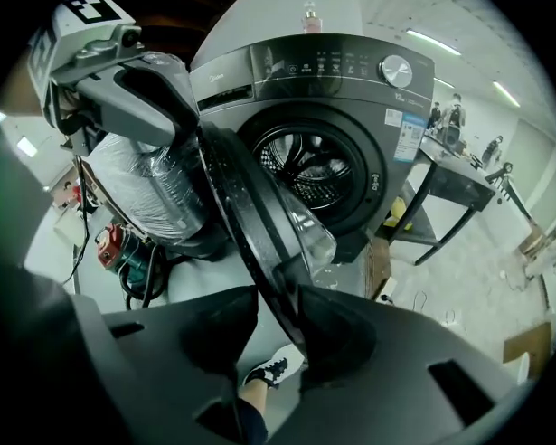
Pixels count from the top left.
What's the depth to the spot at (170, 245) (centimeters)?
70.8
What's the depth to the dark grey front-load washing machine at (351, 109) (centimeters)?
20.6
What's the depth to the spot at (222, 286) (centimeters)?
73.2
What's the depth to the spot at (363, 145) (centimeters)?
25.5
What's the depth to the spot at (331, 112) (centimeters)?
22.5
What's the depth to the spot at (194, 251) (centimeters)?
72.9
